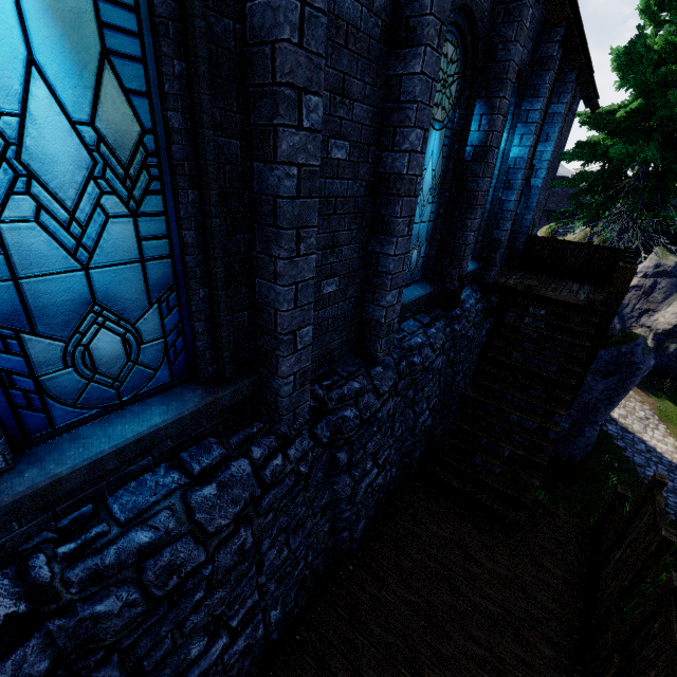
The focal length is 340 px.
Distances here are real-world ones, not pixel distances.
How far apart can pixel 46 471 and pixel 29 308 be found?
1.09 meters

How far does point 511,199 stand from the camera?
8586mm

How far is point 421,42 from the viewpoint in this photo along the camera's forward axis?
11.5 ft

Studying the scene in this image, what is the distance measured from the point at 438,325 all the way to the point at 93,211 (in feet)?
19.8

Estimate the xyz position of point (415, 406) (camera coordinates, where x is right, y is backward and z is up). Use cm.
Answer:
(147, -650, -131)

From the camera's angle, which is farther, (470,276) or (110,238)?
(470,276)

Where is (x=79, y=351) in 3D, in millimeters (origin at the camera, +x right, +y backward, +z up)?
(-1788, -2340, -91)

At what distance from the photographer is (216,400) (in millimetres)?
3158

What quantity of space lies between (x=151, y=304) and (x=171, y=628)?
2.73 metres

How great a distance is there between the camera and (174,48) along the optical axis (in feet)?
6.98

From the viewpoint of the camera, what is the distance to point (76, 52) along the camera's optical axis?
185cm

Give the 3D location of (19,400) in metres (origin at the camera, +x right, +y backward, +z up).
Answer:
(-2.03, -2.16, -0.39)

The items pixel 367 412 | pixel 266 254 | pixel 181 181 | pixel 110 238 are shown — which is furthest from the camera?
pixel 367 412

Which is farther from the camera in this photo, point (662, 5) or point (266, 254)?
point (662, 5)

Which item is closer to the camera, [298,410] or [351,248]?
[298,410]

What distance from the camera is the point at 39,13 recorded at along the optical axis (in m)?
1.70

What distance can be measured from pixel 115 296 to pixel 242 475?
1987 millimetres

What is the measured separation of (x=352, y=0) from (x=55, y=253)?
3.35m

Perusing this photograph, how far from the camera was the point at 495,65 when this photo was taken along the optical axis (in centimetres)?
557

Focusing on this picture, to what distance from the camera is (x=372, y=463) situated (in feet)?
18.4

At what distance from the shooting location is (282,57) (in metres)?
2.30

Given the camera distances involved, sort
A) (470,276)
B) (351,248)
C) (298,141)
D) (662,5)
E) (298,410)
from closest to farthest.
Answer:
(298,141) → (298,410) → (351,248) → (470,276) → (662,5)

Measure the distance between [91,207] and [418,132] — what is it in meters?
3.43
